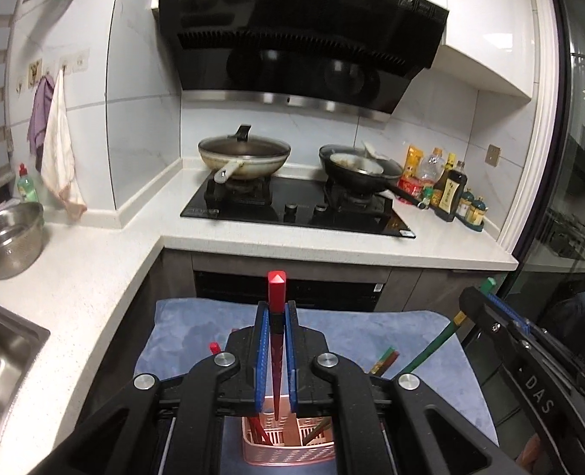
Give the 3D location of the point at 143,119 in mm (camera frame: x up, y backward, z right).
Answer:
(381, -680, -471)

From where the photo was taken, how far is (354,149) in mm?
979

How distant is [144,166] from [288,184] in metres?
0.576

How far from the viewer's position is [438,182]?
1.062m

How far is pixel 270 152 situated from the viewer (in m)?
0.829

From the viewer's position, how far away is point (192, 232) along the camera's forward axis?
679 millimetres

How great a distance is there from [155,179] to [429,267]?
100.2 centimetres

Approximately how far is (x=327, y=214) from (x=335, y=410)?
0.825 m

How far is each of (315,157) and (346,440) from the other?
119.4 cm

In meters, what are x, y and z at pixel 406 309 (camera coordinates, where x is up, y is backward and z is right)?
(-0.261, -0.877, 0.423)

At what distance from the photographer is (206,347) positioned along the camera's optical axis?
446mm

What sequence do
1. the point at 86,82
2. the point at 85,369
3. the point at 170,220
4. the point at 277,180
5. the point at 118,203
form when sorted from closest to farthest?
the point at 85,369 < the point at 86,82 < the point at 118,203 < the point at 170,220 < the point at 277,180

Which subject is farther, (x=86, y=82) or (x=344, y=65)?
(x=344, y=65)

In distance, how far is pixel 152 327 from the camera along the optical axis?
2.128ft

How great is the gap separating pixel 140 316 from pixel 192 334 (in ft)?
0.717

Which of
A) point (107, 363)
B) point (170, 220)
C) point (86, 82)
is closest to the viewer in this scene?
point (107, 363)

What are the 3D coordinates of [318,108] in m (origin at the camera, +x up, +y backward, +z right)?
(0.540, -1.005, 0.113)

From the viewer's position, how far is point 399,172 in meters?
0.886

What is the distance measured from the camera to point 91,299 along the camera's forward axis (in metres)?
0.406

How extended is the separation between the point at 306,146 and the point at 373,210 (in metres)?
0.440

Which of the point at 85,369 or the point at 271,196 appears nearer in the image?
the point at 85,369

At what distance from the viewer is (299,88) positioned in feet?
3.034

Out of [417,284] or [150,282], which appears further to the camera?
[417,284]
